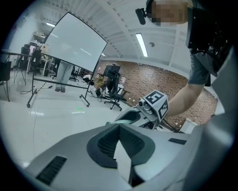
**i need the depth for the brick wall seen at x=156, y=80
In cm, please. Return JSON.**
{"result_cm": 322.3}

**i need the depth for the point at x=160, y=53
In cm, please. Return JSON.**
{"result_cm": 254.3}

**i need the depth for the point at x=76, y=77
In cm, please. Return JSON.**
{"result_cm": 407.4}

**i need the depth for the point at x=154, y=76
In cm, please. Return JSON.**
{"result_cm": 328.6}

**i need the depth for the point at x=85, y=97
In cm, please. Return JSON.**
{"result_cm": 177.4}

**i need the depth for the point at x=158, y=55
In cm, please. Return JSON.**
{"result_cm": 283.9}

